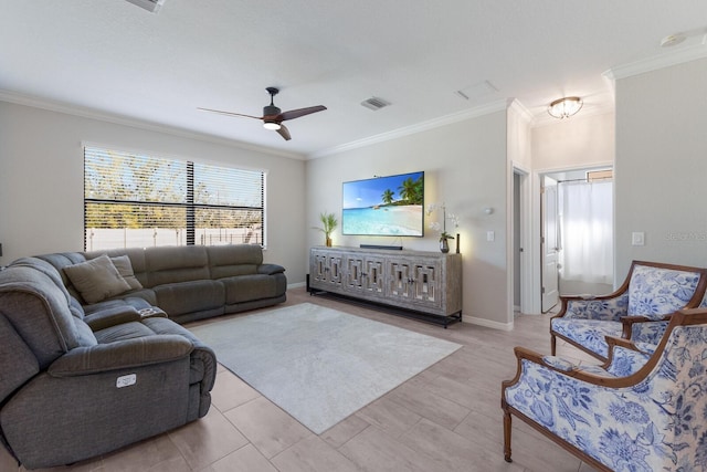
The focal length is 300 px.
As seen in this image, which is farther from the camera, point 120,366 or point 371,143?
point 371,143

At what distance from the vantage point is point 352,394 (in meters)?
2.36

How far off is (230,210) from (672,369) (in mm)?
5762

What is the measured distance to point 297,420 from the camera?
2.04 m

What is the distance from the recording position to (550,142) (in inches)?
168

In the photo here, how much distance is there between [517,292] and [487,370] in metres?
2.40

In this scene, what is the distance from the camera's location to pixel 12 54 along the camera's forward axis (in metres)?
2.73

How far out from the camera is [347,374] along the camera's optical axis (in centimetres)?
267

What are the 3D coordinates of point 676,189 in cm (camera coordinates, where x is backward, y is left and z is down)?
(-272, -289, -41)

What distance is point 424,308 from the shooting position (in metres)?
4.11

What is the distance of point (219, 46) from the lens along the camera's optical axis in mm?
2613

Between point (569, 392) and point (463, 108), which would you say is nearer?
point (569, 392)

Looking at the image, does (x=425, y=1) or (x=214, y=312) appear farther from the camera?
(x=214, y=312)

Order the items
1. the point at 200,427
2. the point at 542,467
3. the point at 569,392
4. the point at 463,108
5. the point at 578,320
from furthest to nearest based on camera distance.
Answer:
the point at 463,108 → the point at 578,320 → the point at 200,427 → the point at 542,467 → the point at 569,392

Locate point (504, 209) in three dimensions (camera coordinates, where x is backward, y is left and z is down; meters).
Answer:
(-3.84, -1.90, -0.33)

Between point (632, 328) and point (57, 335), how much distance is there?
143 inches

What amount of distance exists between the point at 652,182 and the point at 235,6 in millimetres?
3840

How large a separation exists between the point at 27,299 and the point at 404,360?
8.88 feet

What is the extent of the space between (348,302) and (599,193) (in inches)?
176

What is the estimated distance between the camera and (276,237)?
6215 mm

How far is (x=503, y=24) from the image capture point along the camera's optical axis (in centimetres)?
231

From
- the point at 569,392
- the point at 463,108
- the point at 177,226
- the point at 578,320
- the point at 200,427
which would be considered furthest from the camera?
the point at 177,226

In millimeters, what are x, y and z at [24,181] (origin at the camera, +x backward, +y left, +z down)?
(-3670, 3961, -652)
